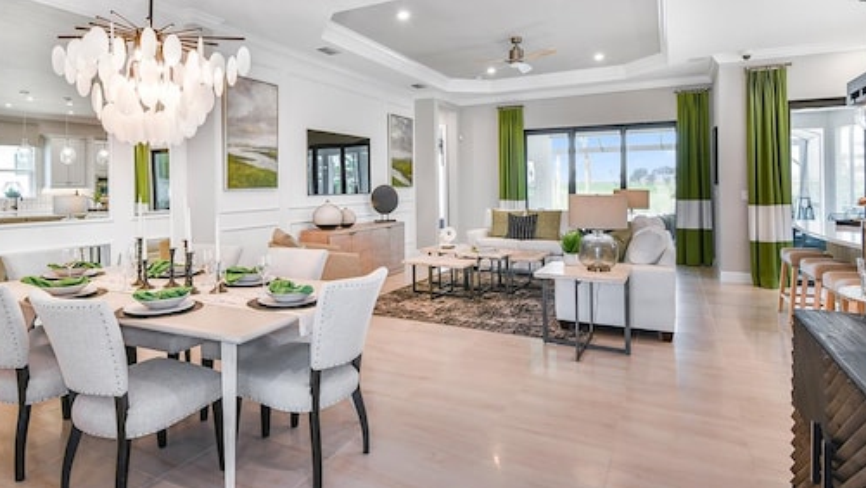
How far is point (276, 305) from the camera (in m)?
2.35
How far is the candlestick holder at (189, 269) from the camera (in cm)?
268.8
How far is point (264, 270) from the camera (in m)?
2.84
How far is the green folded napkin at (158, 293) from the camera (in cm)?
229.0
